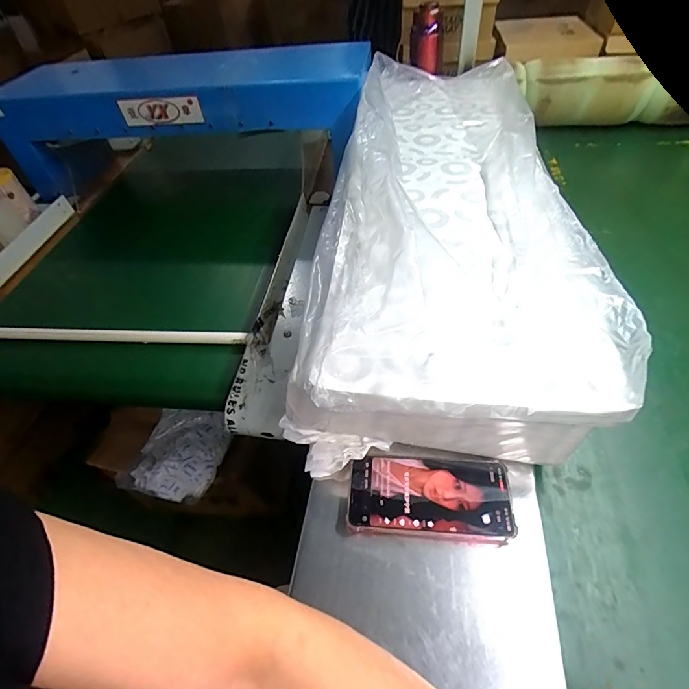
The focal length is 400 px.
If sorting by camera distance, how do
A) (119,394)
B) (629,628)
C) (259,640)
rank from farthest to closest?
(119,394)
(629,628)
(259,640)

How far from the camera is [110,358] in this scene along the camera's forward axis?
71.1cm

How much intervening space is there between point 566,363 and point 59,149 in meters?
1.219

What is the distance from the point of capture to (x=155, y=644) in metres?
0.193

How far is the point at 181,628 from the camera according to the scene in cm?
20.6

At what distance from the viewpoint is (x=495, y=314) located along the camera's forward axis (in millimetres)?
430

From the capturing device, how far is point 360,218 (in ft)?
1.861

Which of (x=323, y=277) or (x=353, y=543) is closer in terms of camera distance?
(x=353, y=543)

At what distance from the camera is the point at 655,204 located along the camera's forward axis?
2.676 ft

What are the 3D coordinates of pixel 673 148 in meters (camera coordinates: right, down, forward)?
(0.788, -0.470, 0.961)

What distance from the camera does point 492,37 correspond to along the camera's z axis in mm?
1067

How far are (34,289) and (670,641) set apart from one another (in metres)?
1.260

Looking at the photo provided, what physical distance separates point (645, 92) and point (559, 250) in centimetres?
85.1

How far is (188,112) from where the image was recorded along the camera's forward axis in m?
0.880

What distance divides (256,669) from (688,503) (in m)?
0.457

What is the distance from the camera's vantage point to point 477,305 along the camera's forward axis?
0.435m

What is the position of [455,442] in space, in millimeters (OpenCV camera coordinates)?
(118, 104, 428)

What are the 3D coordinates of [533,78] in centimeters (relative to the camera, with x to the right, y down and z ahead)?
(46.5, -65.4, 98.6)

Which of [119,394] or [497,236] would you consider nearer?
[497,236]

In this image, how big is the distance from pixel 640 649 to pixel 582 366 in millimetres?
248

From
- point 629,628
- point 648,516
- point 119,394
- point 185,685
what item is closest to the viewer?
point 185,685

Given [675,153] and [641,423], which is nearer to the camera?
[641,423]

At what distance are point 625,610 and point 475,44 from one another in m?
1.181
